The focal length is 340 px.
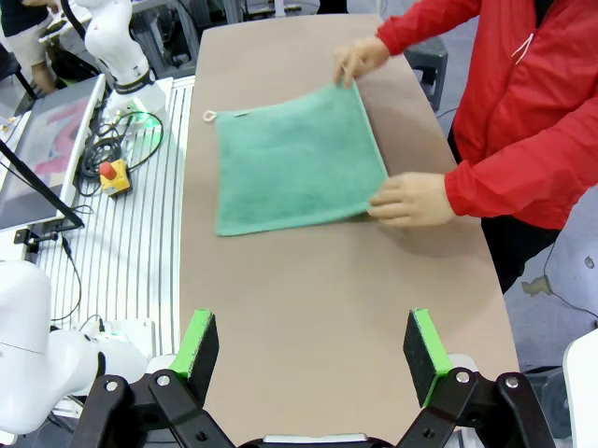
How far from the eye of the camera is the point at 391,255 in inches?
23.88

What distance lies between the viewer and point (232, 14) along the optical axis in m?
1.671

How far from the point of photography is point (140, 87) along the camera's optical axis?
86.9cm

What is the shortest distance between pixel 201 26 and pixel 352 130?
6.057ft

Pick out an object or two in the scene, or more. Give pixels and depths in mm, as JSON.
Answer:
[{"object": "red stop button", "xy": [112, 171], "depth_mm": 789}, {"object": "towel", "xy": [293, 160], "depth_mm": 705}]

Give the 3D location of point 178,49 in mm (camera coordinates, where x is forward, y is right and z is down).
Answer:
(2088, -876, -1308)

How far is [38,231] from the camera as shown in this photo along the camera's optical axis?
2.583 feet

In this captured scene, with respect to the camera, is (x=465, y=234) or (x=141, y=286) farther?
(x=141, y=286)

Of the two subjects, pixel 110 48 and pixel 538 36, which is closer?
pixel 538 36

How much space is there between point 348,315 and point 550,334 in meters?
1.454

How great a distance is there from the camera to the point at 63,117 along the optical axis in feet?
3.109

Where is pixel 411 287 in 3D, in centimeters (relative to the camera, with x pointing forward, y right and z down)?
(57.8, 19.8, 9.9)

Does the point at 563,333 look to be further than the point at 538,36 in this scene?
Yes

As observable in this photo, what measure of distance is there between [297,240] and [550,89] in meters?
0.525

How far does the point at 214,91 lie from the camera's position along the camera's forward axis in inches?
32.05

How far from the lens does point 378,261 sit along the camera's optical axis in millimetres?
601

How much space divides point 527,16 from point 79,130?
1.211 meters

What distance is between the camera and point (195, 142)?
0.739m
